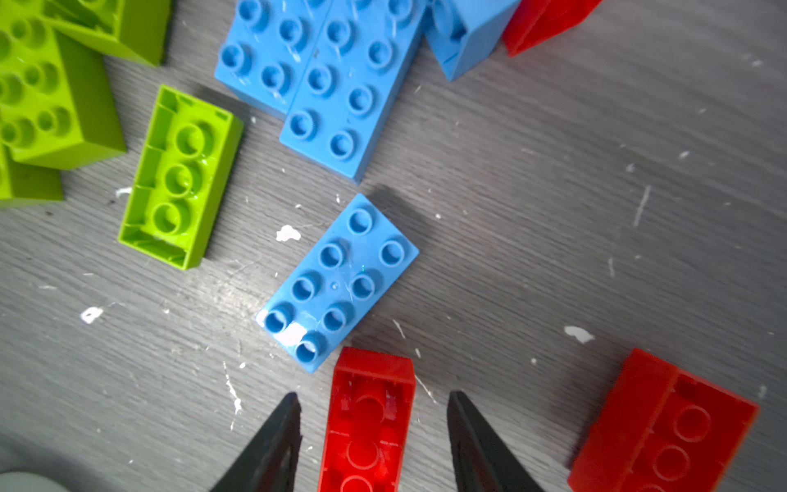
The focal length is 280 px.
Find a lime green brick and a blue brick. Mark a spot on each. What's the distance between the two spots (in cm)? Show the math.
Lime green brick: pixel (195, 132), depth ≈ 11.6 cm
Blue brick: pixel (362, 255), depth ≈ 10.5 cm
Gap across the image ≈ 8.6 cm
Depth gap = 11.6 − 10.5 = 1.1 cm
Straight-line distance = √(gap across the image² + depth gap²) = √(8.6² + 1.1²) = 8.7 cm
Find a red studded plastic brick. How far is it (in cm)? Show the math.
Position in the image: (373, 388)
Opposite edges: (328, 418), (407, 429)
Span in pixels = √((407 − 328)² + (429 − 418)²) = 80 px
True span ≈ 3.2 cm
Distance from the camera = focal length × true span / span in pixels = 280 × 3.2 / 80 = 11.2 cm
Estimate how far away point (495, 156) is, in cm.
11.8
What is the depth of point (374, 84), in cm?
10.0
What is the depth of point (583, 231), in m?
0.12
